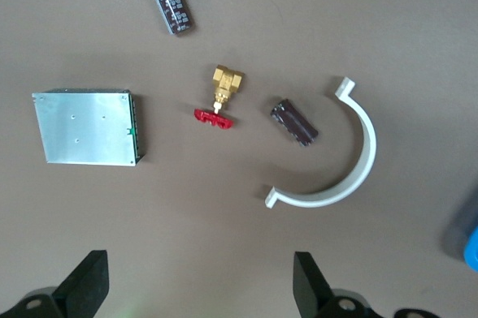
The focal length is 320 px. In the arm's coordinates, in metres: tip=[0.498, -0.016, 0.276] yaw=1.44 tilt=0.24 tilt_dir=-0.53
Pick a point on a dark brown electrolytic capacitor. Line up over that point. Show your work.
Dark brown electrolytic capacitor: pixel (284, 113)
Going straight down, the gripper lands at: (232, 131)
Offset right in the picture ≈ 0.068 m
Offset up in the picture ≈ 0.029 m
Picture right, in the arm's axes = (cos(yaw), sin(yaw)) = (cos(1.44), sin(1.44)) = (0.130, 0.991)
Picture up, in the arm's axes = (-sin(yaw), cos(yaw)) = (-0.991, 0.130)
Move = offset right × picture right + offset up × picture up = 0.068 × (0.130, 0.991) + 0.029 × (-0.991, 0.130) = (-0.020, 0.071) m
Target = tip + move = (0.498, -0.016) + (-0.020, 0.071) = (0.478, 0.055) m
Distance to move = √((-0.020)² + 0.071²) = 0.074 m
Lined up before the move (within 0.02 m)? 0.074 ≥ 0.02, so no
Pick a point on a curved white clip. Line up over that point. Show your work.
Curved white clip: pixel (328, 196)
Going straight down, the gripper lands at: (232, 131)
Offset right in the picture ≈ 0.134 m
Offset up in the picture ≈ -0.087 m
Picture right, in the arm's axes = (cos(yaw), sin(yaw)) = (cos(1.44), sin(1.44)) = (0.130, 0.991)
Picture up, in the arm's axes = (-sin(yaw), cos(yaw)) = (-0.991, 0.130)
Move = offset right × picture right + offset up × picture up = 0.134 × (0.130, 0.991) + (-0.087) × (-0.991, 0.130) = (0.104, 0.121) m
Target = tip + move = (0.498, -0.016) + (0.104, 0.121) = (0.602, 0.105) m
Distance to move = √(0.104² + 0.121²) = 0.160 m
Lined up before the move (within 0.02 m)? 0.160 ≥ 0.02, so no
